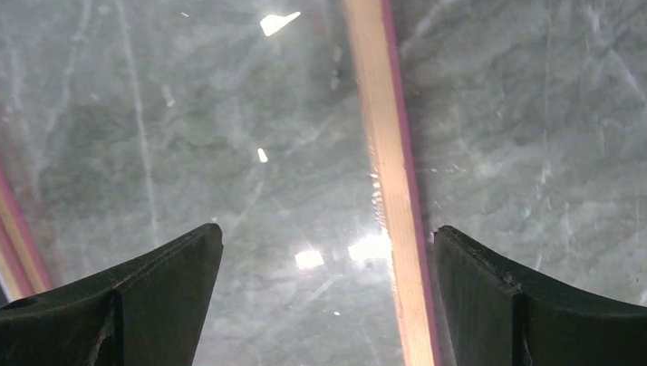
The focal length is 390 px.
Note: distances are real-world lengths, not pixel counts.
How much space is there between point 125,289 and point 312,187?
0.14m

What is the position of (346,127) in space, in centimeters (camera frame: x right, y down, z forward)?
(1.2, -2.8, 20.0)

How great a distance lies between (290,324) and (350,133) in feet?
0.45

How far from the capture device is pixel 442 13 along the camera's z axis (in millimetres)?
168

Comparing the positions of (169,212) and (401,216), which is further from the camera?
(169,212)

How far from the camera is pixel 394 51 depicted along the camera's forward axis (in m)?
0.18

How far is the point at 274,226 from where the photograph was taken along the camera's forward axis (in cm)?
23.7

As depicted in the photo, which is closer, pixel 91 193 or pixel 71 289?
pixel 71 289

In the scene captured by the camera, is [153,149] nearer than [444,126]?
No

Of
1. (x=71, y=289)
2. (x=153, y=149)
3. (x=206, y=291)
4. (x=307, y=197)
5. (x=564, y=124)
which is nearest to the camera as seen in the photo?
(x=71, y=289)

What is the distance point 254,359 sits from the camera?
0.28 m

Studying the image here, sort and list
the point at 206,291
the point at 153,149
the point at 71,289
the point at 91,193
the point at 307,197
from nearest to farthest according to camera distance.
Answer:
1. the point at 71,289
2. the point at 206,291
3. the point at 307,197
4. the point at 153,149
5. the point at 91,193

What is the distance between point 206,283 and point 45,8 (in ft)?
0.73

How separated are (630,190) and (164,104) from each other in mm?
244

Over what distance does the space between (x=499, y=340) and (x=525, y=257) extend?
0.12 metres

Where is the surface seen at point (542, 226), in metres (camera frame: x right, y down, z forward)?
(0.104, 0.020, 0.181)

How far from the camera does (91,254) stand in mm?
308

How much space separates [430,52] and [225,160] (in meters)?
0.13

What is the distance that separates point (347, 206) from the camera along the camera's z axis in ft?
0.70

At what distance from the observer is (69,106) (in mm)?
266

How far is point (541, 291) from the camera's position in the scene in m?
0.08

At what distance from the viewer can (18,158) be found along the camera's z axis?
302 mm

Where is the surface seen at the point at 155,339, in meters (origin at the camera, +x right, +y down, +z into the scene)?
(-0.042, 0.039, 0.100)
